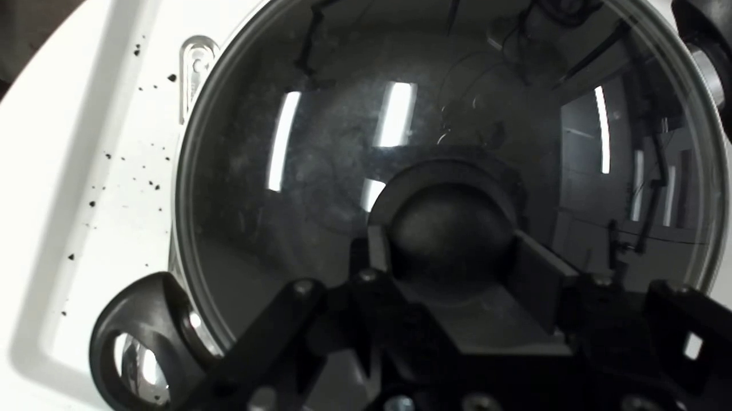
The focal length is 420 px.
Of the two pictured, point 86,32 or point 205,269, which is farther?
point 86,32

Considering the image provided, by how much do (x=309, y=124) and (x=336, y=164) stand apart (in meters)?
0.026

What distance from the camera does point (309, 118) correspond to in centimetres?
22.6

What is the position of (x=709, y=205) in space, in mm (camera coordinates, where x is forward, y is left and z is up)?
(192, -157, 1)

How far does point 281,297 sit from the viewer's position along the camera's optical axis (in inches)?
4.48

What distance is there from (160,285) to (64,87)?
22.0 cm

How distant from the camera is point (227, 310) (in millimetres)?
205

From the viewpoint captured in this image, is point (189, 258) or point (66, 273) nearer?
point (189, 258)

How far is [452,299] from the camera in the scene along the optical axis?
163 millimetres

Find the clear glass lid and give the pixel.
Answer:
[440, 131]

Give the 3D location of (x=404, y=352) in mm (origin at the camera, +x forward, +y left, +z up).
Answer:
(89, -8, -31)

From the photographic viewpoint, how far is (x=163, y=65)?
324mm

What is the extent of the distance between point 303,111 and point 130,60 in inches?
7.38

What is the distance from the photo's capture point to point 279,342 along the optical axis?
96 mm

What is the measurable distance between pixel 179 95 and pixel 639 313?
0.328 meters

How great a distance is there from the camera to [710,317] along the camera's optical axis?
10.7 centimetres

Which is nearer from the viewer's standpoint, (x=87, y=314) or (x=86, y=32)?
(x=86, y=32)

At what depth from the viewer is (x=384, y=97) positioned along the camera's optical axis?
0.223 meters
